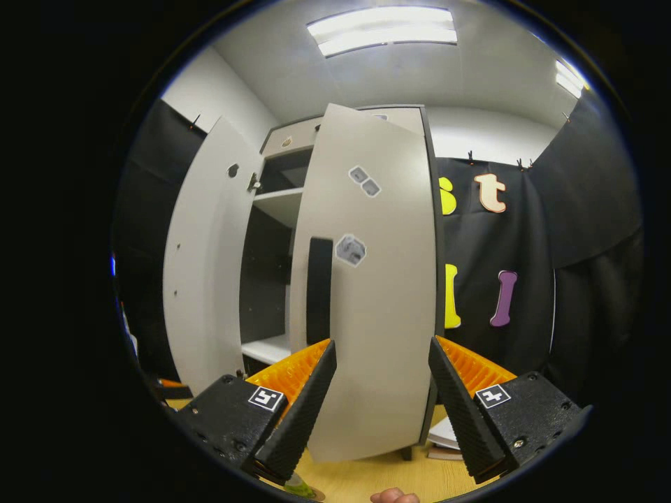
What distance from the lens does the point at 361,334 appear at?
0.301 meters

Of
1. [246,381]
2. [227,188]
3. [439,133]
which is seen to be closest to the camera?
[246,381]

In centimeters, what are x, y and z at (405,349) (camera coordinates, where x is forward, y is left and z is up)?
(29.9, -10.9, -18.3)

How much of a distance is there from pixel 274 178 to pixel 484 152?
1.034 m

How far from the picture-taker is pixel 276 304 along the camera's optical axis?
68.9cm

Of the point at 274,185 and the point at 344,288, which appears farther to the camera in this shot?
the point at 274,185

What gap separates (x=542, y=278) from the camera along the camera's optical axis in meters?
0.558

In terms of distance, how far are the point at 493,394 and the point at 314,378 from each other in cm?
9.3

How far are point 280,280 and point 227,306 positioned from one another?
283 millimetres

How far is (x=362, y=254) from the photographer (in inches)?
12.69

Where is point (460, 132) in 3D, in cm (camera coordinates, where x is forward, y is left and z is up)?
(86.8, -66.7, 83.5)

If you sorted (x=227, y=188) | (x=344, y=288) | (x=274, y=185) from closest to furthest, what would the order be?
(x=344, y=288) → (x=227, y=188) → (x=274, y=185)

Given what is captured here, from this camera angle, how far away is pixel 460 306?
670mm

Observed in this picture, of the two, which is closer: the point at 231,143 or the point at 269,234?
the point at 231,143

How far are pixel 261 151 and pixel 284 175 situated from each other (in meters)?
0.141

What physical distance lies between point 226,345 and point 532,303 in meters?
1.121

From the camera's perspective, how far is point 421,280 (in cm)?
32.4

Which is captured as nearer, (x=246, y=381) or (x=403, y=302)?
(x=246, y=381)

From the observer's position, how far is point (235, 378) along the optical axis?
7.7 cm

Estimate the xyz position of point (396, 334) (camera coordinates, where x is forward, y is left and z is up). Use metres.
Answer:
(0.304, -0.094, -0.151)

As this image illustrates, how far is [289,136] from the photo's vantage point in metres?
0.558

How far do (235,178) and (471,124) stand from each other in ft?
4.378

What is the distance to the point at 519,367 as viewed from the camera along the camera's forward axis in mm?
502
